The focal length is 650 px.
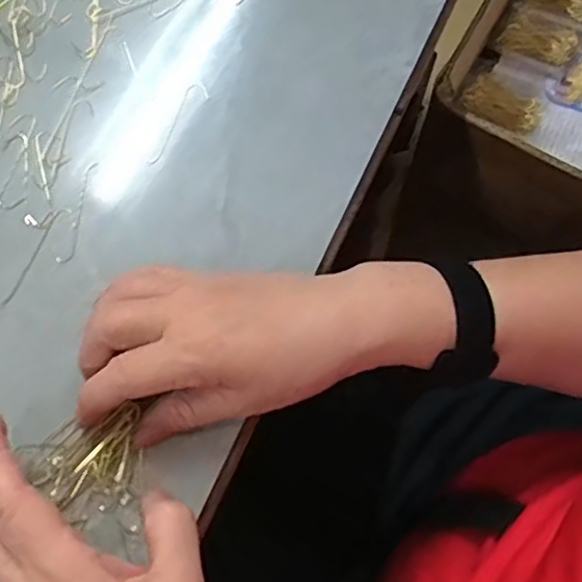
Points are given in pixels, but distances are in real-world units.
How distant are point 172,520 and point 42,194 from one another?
0.20 m

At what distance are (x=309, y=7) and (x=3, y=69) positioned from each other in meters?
0.20

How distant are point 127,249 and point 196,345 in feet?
0.34

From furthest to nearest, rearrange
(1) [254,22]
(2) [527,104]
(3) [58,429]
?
(2) [527,104] → (1) [254,22] → (3) [58,429]

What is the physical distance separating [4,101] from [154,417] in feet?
0.73

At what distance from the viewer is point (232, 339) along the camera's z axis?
0.30 m

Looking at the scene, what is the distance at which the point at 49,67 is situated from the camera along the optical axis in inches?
16.24

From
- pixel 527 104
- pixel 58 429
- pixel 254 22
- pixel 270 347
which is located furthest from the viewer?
pixel 527 104

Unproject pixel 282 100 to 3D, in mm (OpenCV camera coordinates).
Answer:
(-6, -121, 407)

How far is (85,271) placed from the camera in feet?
1.22

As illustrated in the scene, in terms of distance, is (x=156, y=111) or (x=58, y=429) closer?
(x=58, y=429)

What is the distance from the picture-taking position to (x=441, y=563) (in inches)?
15.50

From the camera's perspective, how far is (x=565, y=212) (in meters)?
0.52

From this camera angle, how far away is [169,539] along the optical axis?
0.931ft

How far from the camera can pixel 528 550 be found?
0.31 metres

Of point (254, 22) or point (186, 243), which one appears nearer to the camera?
point (186, 243)

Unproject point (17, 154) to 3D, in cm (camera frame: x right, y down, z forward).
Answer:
(-16.3, -8.2, 38.9)

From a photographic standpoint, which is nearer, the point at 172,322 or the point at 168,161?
the point at 172,322

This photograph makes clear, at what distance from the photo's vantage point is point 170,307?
31.4cm

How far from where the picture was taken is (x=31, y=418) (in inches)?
13.52

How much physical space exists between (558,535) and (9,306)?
0.970ft

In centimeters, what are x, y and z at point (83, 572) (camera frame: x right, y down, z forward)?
(-8.0, 10.8, 26.2)

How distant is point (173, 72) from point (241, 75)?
4.4cm
